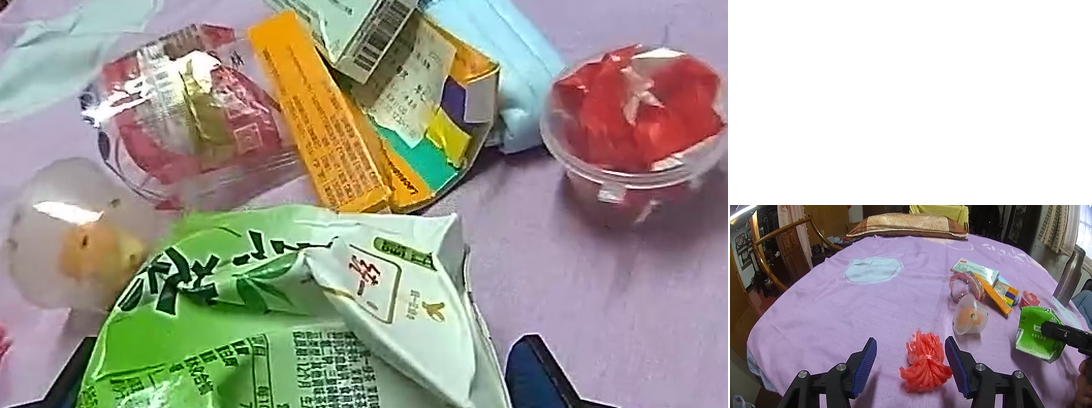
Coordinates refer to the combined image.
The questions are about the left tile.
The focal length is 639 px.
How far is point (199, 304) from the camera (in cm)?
10.3
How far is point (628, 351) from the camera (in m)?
0.14
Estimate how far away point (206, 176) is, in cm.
22.8
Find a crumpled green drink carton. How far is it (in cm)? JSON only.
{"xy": [293, 388], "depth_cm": 9.7}
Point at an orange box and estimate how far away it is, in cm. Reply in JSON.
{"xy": [322, 108], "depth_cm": 21.8}
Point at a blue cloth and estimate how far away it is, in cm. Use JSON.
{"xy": [504, 56], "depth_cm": 19.9}
